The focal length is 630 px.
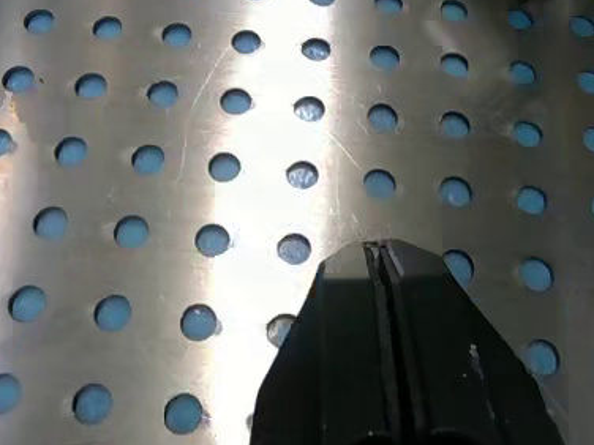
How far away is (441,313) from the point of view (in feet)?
0.251

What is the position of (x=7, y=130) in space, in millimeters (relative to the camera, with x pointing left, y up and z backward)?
(63, 20, -135)

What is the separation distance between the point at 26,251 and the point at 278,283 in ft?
0.167

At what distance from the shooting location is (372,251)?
120 millimetres

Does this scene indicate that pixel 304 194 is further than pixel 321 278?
Yes

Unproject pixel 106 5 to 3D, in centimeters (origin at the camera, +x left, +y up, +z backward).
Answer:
(4.6, 5.2, -14.7)

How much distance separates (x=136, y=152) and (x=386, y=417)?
90 millimetres

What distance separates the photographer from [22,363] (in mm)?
119

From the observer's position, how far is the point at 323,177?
0.134m

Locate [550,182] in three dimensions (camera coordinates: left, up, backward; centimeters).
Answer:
(-5.5, 0.9, -13.2)

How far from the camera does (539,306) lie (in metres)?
0.123

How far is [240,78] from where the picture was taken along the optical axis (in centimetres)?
14.1

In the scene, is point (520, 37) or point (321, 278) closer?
point (321, 278)

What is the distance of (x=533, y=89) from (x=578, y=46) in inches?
0.83

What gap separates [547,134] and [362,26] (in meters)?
0.050

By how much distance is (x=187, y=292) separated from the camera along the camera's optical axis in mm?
124

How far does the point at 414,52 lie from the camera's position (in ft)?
0.467

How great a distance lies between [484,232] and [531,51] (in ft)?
0.171

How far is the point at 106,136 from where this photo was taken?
13.6 centimetres

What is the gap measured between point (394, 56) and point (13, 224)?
3.59 inches
